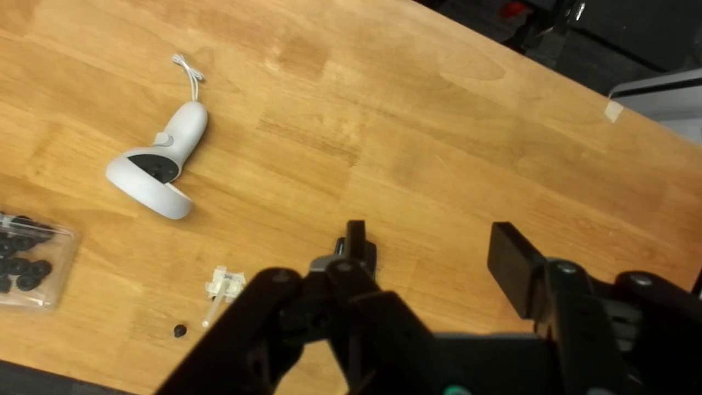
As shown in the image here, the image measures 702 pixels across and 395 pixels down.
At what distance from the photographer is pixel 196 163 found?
19.60 inches

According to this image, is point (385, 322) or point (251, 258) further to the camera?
point (251, 258)

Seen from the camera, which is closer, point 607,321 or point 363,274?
point 607,321

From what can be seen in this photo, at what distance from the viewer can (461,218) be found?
1.836 ft

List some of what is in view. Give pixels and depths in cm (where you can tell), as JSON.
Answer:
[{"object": "mouse", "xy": [371, 256]}, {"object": "white controller", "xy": [188, 129], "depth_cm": 46.7}]

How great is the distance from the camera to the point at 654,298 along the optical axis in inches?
4.23

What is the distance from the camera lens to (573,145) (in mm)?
573

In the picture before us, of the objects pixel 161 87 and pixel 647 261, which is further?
pixel 647 261

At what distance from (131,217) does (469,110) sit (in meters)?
0.455

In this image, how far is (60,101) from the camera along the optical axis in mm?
466

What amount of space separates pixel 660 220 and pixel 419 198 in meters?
0.381

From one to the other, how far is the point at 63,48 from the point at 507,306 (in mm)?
657

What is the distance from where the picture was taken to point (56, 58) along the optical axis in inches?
18.12

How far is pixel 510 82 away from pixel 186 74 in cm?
41.9

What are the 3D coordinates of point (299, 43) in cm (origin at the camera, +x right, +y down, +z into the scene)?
(-6.6, -19.3, 49.8)

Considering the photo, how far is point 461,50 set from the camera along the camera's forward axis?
53.1 centimetres

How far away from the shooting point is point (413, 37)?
0.519 m

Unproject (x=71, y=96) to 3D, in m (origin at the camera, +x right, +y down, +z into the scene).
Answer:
(-0.326, -0.119, 0.467)
